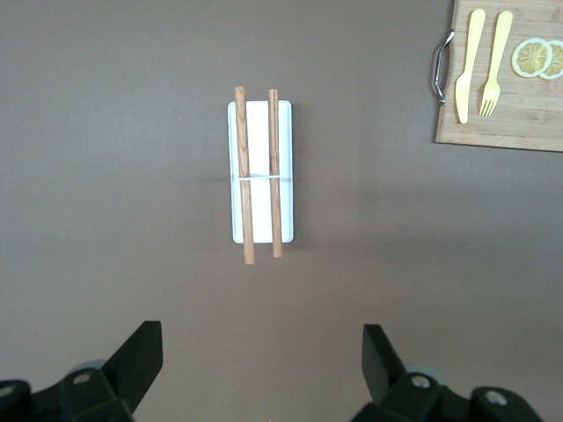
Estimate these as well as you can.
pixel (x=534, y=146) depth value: 0.572 meters
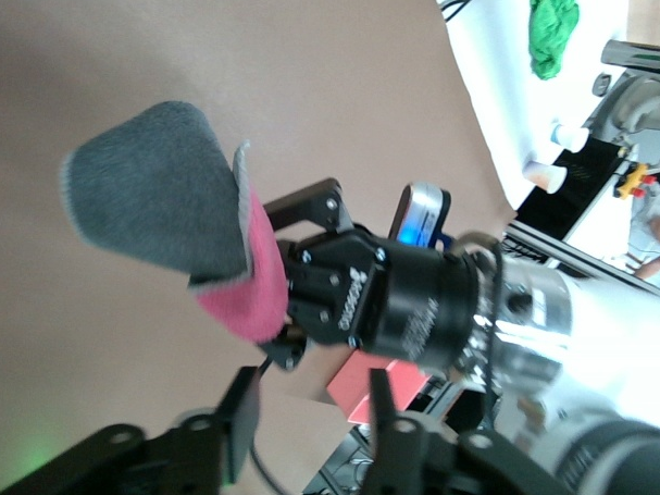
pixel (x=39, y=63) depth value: 0.410 meters
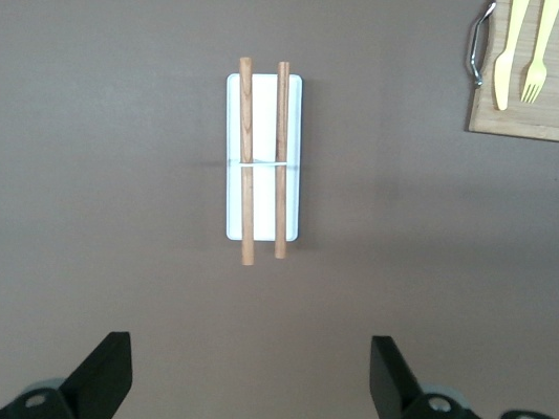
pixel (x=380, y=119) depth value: 0.591 meters
